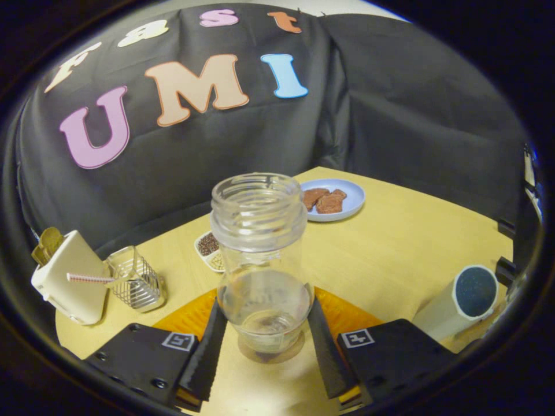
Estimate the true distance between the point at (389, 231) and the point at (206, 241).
0.386 metres

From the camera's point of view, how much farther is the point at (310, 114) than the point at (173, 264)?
0.395 metres

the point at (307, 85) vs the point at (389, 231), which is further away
the point at (307, 85)

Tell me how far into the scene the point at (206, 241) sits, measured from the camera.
0.367 metres

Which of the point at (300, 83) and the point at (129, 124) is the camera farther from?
the point at (300, 83)

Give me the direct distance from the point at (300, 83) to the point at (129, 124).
0.703 metres

